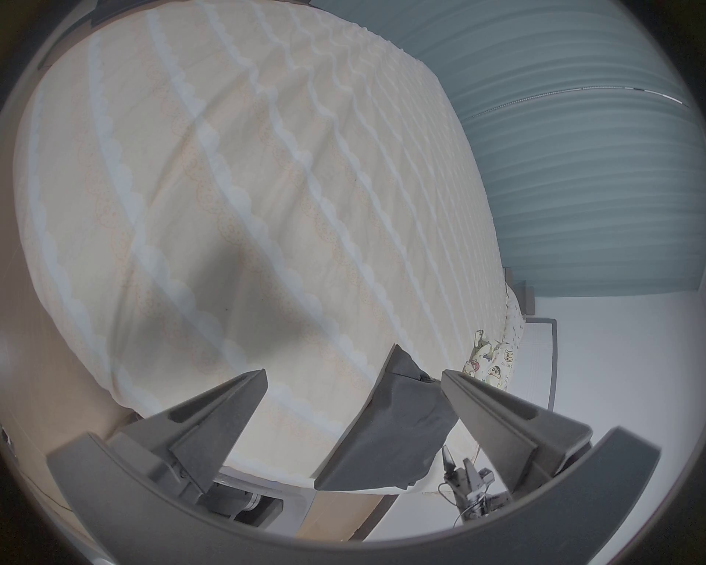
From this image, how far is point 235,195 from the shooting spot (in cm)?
11.8

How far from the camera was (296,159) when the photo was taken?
0.15 metres

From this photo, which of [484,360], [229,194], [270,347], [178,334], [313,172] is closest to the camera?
[178,334]

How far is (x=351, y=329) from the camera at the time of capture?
19.3cm

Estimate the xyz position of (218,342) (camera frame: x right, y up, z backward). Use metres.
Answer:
(-0.091, -0.041, -0.112)

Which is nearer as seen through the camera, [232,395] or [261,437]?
[232,395]

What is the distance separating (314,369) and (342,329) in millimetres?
47

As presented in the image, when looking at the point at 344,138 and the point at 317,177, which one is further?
the point at 344,138

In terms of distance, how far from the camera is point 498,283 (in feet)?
3.15

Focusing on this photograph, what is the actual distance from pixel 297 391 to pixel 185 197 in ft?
0.57

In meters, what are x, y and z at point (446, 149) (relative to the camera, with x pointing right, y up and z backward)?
(0.285, 0.400, -0.464)

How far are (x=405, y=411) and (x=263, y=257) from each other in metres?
0.27

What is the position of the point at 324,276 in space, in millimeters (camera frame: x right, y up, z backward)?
(-25, 5, -172)

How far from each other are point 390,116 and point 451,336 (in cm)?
46.0

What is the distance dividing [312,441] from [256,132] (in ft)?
0.95

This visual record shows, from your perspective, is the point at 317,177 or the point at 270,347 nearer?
the point at 270,347

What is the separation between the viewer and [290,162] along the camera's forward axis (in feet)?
0.48

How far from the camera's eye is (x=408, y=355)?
9.93 inches

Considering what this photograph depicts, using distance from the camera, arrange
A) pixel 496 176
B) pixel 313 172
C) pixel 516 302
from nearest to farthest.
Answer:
1. pixel 313 172
2. pixel 496 176
3. pixel 516 302

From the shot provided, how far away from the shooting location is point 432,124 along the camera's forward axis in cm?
41.3

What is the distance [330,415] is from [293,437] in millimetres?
44

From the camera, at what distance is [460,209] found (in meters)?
0.48

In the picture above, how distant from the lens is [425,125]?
0.37m
